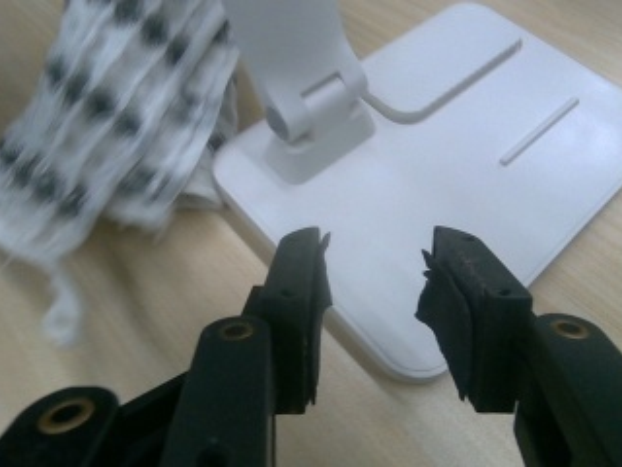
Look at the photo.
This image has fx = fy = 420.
In this photo, of point <593, 92> and point <541, 251>, the more distant one is point <593, 92>.
From point <304, 322> to point <451, 384> it is 3.6in.
Looking at point <304, 322> and point <397, 71>, what sits nearer the lens is point <304, 322>.
The picture puts point <451, 384> at a depth of 5.5in.
From the viewpoint of this photo, point <521, 139> is 6.8in away.
The distance of point <593, 92> from point <335, 250> is about 5.6in.
